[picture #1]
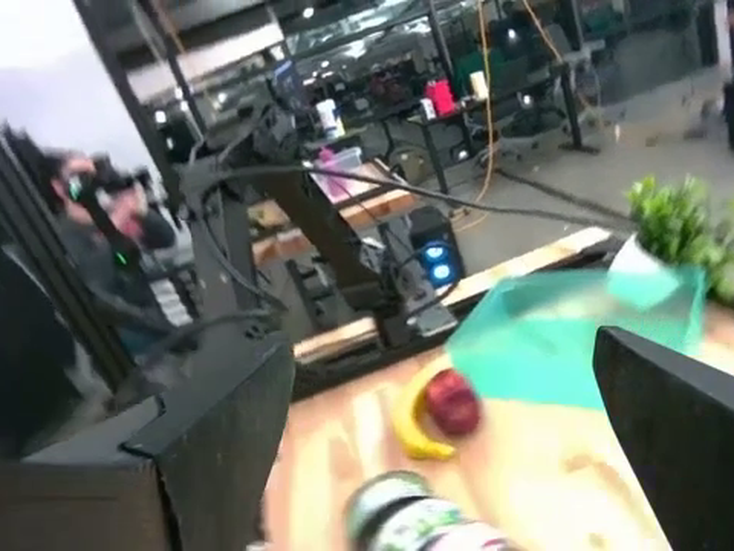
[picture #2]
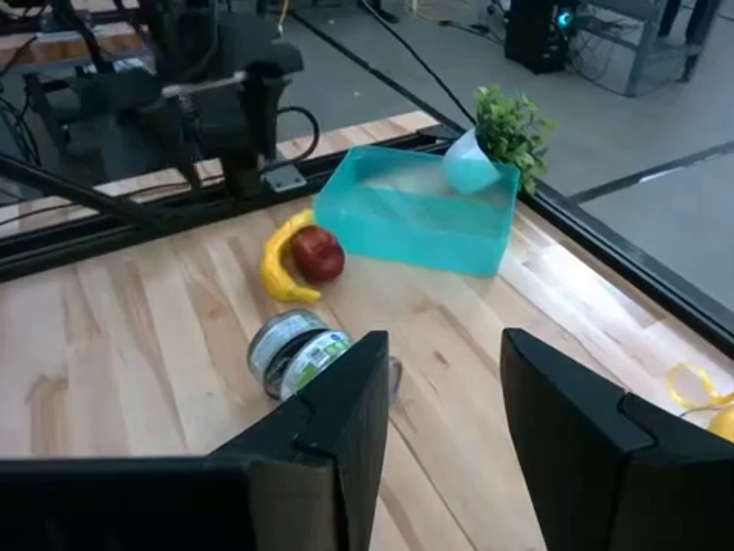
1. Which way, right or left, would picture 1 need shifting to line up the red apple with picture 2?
left
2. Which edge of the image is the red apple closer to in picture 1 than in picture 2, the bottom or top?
bottom
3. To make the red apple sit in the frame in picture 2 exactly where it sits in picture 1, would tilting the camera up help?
yes
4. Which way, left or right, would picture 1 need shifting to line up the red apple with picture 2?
left
